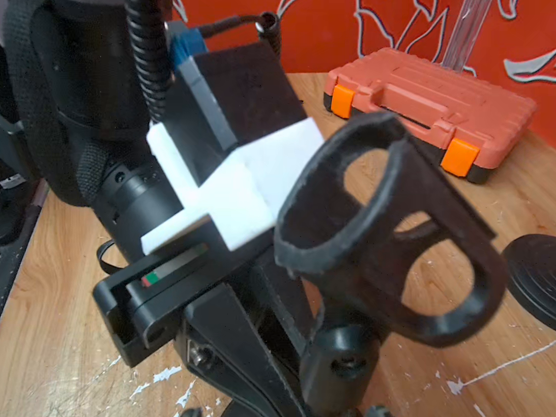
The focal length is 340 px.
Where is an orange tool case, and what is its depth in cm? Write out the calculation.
Position in the image: (464, 116)
Endpoints: (335, 69), (513, 146)
Size in pixels = √((513 - 335)² + (146 - 69)²) = 194 px
Actual size ≈ 26.9 cm
Depth = focal length × actual size / size in pixels = 340 × 26.9 / 194 = 47.1 cm
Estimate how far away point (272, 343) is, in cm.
16.0
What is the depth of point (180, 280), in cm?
14.2
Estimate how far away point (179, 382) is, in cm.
25.1
